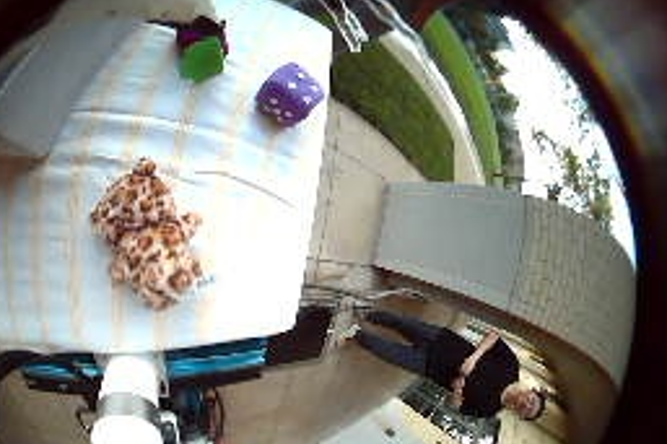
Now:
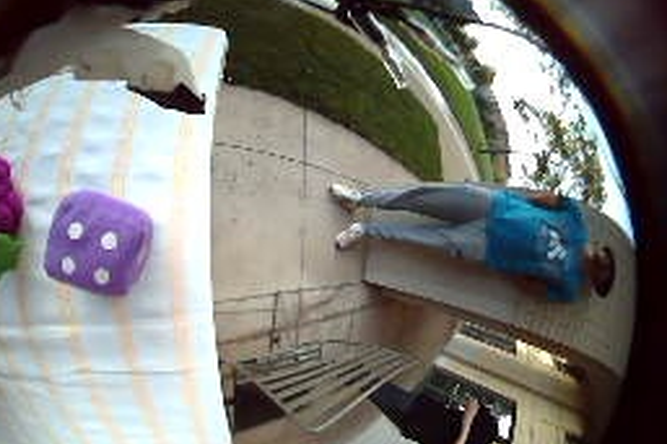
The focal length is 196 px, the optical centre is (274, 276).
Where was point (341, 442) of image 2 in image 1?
[328, 432]
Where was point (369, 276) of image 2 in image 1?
[378, 260]
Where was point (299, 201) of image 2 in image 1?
[328, 178]
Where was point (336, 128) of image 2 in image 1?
[364, 125]
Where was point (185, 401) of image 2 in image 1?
[284, 233]
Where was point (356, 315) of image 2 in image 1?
[361, 298]
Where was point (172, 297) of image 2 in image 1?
[301, 150]
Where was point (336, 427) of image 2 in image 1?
[329, 411]
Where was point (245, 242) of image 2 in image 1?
hidden
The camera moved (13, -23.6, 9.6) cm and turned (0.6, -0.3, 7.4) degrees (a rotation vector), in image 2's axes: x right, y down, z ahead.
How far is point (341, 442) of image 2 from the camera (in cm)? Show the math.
Match in image 1: (328, 432)
Lens distortion: too large to triangulate
Depth by eye ≈ 223.2 cm
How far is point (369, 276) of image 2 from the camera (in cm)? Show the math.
Match in image 1: (378, 260)
Lens distortion: too large to triangulate
Depth by eye ≈ 152.1 cm
